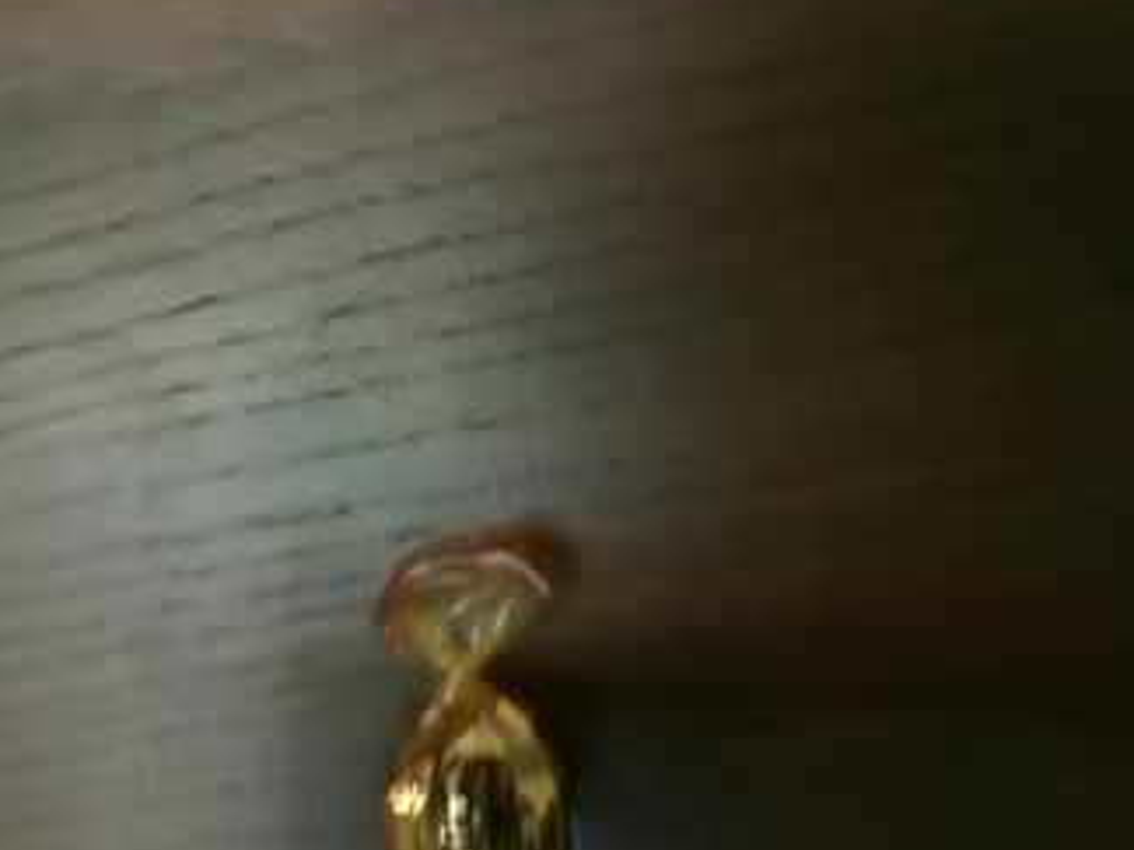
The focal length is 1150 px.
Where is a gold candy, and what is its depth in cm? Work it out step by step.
Pixel: (470, 806)
Opposite edges: (388, 795), (566, 800)
Size in the image = √((566 − 388)² + (800 − 795)²) = 178 px
True size ≈ 1.9 cm
Distance from the camera = focal length × true size / size in the image = 1150 × 1.9 / 178 = 12.3 cm
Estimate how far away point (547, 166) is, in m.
0.12
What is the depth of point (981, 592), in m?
0.13
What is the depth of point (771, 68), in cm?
11.6
